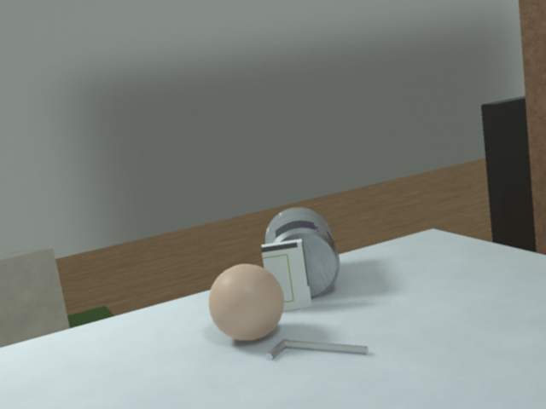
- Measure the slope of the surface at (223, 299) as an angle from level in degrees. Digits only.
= 65
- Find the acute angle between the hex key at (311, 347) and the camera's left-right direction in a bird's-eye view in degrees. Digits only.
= 29
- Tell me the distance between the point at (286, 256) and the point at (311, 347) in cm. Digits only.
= 11.7
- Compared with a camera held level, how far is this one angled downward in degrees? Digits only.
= 11
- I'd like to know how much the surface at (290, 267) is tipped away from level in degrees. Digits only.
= 90
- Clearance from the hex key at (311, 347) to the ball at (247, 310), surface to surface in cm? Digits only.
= 1.5
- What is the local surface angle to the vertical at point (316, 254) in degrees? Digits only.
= 0
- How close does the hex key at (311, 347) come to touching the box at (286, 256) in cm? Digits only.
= 8.3
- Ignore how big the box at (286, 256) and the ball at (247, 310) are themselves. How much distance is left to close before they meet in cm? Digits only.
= 2.5
